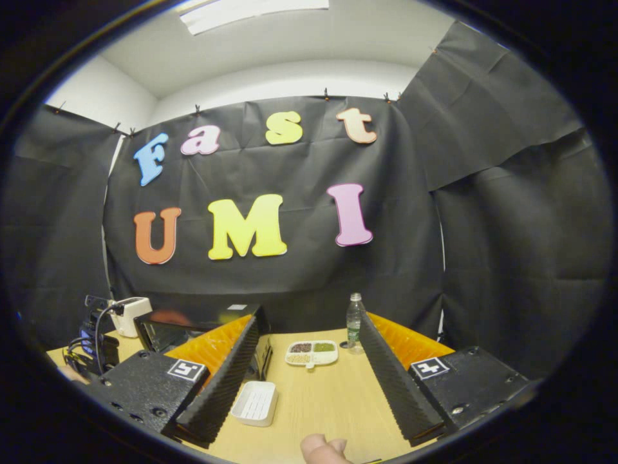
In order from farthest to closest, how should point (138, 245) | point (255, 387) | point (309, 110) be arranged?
point (309, 110), point (138, 245), point (255, 387)

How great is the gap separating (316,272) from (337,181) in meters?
0.48

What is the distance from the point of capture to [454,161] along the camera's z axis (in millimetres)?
666

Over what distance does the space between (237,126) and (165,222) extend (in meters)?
0.70

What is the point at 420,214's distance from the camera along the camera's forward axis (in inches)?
34.89

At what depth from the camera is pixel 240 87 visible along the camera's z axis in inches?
42.43

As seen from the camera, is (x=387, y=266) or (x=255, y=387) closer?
(x=255, y=387)

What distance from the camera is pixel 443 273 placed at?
83.1cm

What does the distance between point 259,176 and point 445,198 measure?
34.55 inches

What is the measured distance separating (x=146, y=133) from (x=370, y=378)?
64.99 inches

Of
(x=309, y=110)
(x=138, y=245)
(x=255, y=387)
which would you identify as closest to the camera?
(x=255, y=387)

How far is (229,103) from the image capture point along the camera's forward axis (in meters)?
1.01

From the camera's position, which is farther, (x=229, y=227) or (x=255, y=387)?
(x=229, y=227)

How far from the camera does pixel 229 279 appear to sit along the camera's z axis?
851mm

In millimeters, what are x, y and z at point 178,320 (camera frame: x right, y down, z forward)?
(-346, 265, 421)

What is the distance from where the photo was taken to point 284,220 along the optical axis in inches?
35.54

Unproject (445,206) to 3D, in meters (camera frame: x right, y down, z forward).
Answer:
(0.631, -0.137, 0.798)

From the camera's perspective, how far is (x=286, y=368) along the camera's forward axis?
1.521 feet

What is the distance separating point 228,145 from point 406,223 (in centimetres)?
100.6

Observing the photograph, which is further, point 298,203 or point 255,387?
point 298,203

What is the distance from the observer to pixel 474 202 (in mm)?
602

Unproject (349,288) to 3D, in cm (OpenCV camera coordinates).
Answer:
(17.9, 27.8, 85.7)

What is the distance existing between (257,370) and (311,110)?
1327mm
